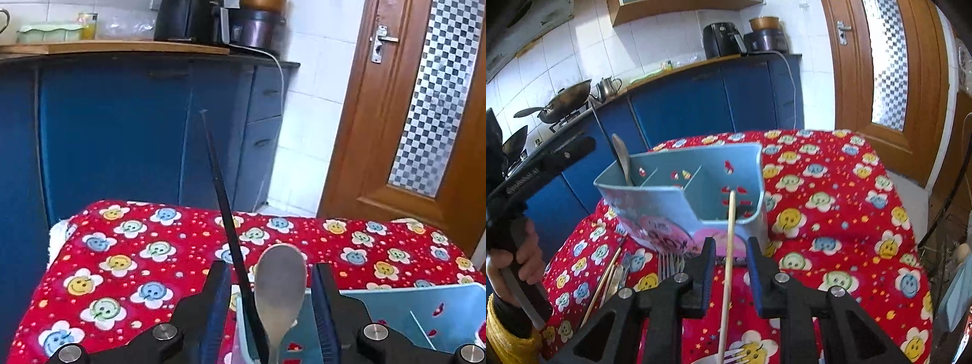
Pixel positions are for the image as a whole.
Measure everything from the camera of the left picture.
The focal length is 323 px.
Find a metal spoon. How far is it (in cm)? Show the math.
Position in the image: (280, 292)
Endpoints: (256, 307), (302, 305)
Size in pixels = sqrt((302 - 256)^2 + (307 - 305)^2) = 46 px
Real size ≈ 2.6 cm
Depth = focal length * real size / size in pixels = 323 * 2.6 / 46 = 18.3 cm
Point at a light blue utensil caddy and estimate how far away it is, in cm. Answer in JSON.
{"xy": [448, 318], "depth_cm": 22.4}
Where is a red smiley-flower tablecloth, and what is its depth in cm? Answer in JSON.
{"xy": [114, 279], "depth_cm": 29.2}
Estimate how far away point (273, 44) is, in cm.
135.6
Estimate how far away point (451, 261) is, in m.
0.444
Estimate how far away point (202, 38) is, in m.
1.074
